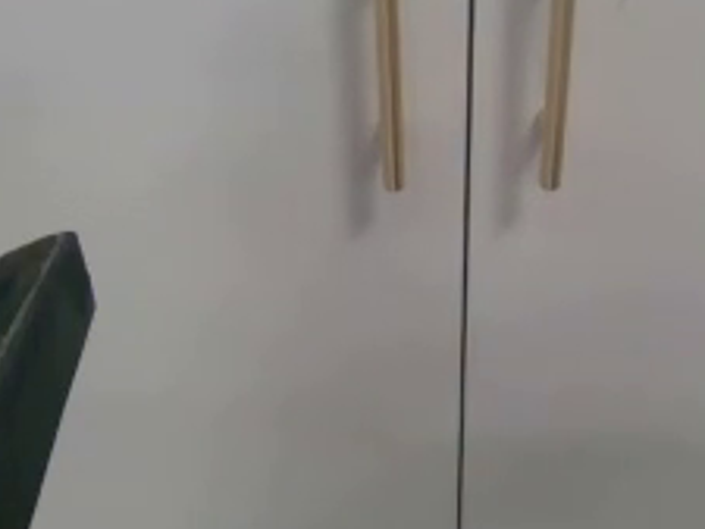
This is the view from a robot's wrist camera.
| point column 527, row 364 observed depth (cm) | 65.5 |
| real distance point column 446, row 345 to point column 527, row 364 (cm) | 5.6 |
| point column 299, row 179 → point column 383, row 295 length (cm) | 9.7 |
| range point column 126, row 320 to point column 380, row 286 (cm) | 15.9 |
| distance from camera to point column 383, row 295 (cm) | 62.2 |
